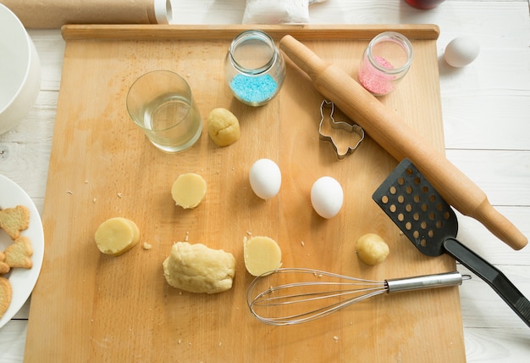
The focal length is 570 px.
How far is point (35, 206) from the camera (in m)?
0.788
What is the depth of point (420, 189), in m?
0.736
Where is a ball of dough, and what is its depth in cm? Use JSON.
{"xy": [199, 268], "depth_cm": 71.6}
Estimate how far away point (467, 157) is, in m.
0.812
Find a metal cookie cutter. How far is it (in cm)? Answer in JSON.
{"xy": [339, 126], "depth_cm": 79.3}
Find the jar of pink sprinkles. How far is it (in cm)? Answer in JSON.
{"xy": [385, 63], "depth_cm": 77.3}
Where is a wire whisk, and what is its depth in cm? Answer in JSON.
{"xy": [324, 292], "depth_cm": 74.1}
